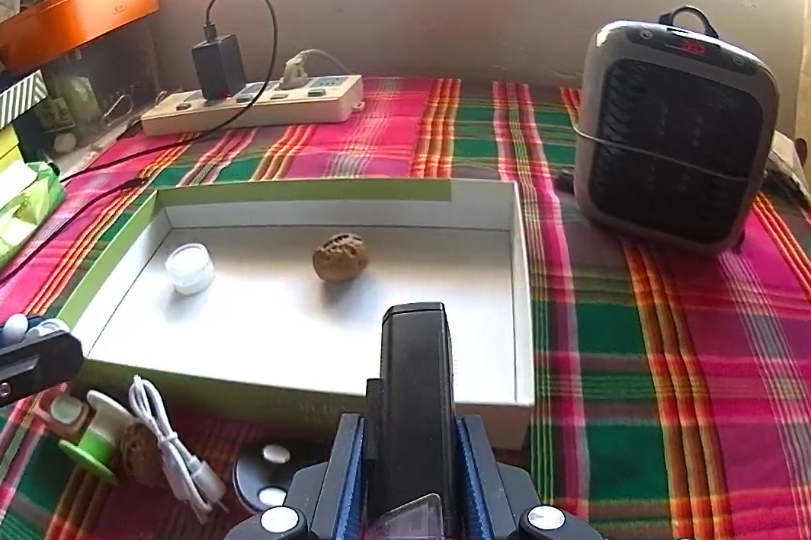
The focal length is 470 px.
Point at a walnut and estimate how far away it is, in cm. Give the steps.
Position in the image: (341, 255)
Opposite edges: (317, 275), (364, 242)
Span in the image = sqrt((364 - 317)^2 + (275 - 242)^2) = 57 px
True span ≈ 3.0 cm
Distance from the camera = focal length * true span / span in the image = 470 * 3.0 / 57 = 24.7 cm
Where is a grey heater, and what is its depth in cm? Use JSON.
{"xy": [675, 135], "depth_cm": 20.9}
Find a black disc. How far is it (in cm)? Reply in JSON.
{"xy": [264, 477], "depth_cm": 15.6}
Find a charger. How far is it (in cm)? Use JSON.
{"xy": [218, 67], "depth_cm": 41.2}
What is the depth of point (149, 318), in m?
0.24
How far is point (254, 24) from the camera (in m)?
0.51
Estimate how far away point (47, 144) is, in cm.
48.9
